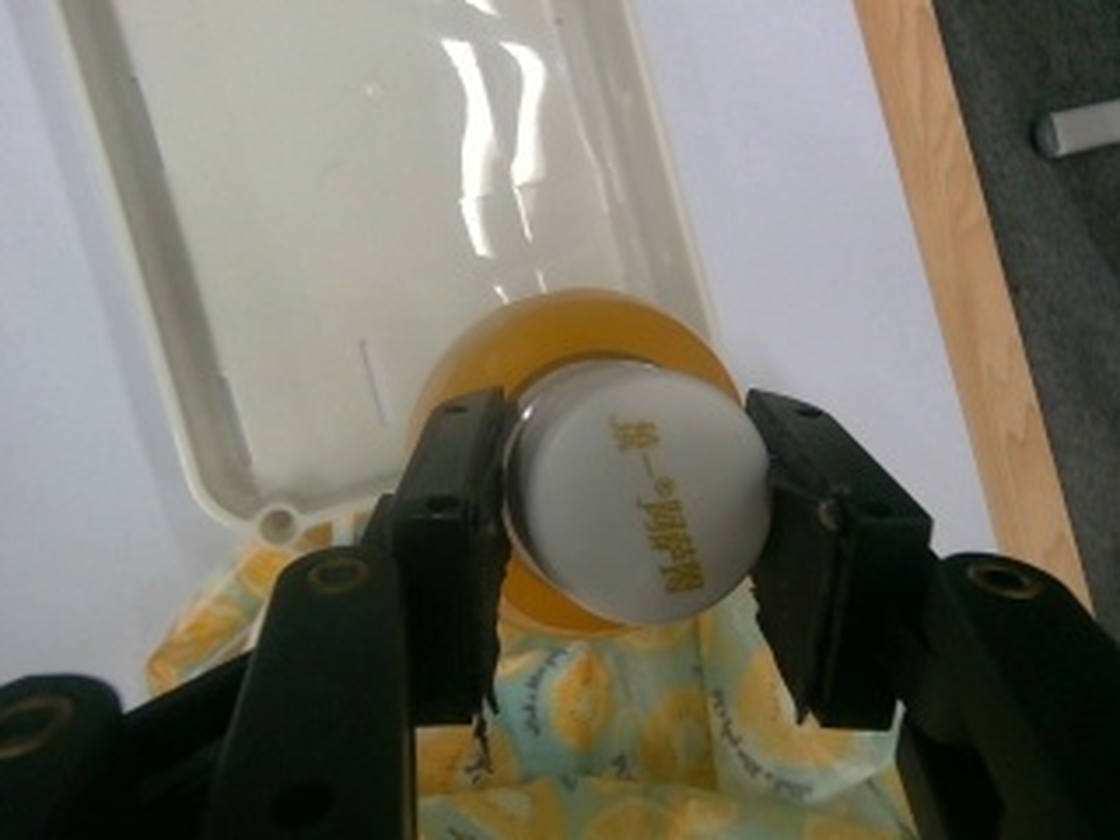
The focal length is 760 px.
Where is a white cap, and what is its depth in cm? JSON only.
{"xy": [638, 498], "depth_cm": 9.0}
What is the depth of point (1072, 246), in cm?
125.6
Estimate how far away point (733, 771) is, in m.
0.294
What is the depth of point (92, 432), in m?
0.279
